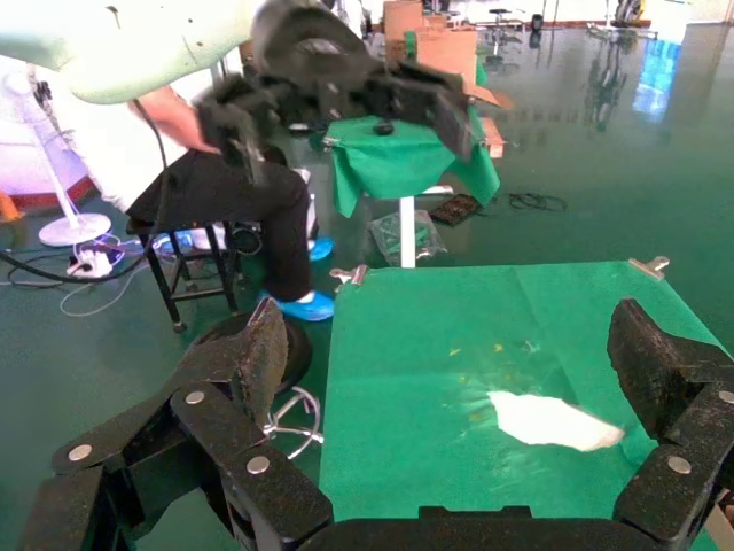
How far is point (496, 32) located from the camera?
515.8 cm

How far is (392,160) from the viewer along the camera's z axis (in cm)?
191.1

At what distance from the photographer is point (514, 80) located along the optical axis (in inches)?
184.54

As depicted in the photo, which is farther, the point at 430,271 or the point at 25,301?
the point at 25,301

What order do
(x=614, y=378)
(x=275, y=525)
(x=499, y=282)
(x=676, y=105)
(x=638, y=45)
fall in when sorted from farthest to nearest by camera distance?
(x=638, y=45), (x=676, y=105), (x=499, y=282), (x=614, y=378), (x=275, y=525)

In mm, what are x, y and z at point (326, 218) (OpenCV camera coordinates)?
(-227, -327, 2928)

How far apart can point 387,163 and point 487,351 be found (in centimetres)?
129.7

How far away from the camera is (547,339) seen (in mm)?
766

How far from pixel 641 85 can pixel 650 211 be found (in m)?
2.437

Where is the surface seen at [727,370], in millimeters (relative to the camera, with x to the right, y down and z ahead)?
(78, 21, 101)

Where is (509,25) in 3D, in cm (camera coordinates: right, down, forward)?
(154.0, -268.6, 526.5)

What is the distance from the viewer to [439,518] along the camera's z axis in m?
0.067

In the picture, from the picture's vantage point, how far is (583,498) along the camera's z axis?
0.534 meters

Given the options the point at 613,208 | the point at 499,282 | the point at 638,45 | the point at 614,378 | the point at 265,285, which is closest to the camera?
the point at 614,378

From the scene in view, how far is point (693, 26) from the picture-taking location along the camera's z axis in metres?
5.334

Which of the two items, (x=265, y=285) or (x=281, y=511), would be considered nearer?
(x=281, y=511)

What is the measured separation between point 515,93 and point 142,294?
361.0cm

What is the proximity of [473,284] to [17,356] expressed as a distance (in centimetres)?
190.6

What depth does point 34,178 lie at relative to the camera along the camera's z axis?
2.816 meters

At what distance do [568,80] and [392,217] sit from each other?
2951 millimetres

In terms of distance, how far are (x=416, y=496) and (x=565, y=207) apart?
249.4cm

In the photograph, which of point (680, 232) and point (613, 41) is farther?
point (613, 41)

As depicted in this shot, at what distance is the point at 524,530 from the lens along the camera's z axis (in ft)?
0.209
